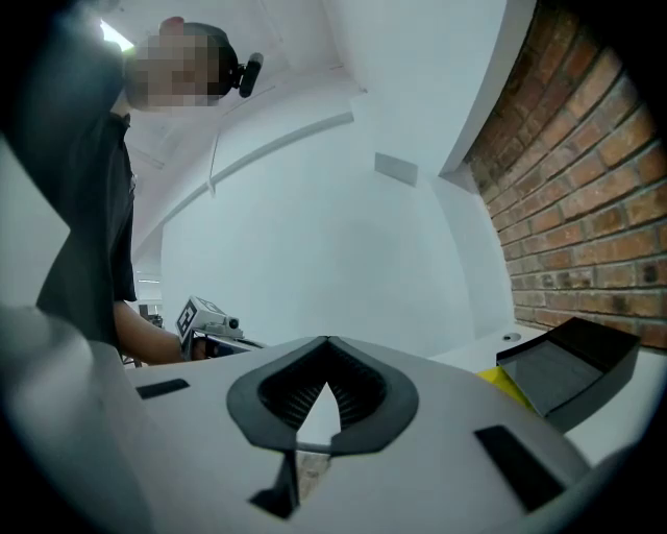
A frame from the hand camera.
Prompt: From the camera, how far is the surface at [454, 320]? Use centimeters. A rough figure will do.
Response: 50 cm.

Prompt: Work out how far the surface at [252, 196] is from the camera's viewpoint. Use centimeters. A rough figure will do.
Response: 97 cm.

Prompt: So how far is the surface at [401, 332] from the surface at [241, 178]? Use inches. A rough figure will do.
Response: 57 in.

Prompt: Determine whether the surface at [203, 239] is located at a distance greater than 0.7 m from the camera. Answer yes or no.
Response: Yes.

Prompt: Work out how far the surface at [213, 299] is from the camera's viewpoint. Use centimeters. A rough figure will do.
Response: 96 cm.

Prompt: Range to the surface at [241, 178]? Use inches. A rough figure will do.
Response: 41 in.

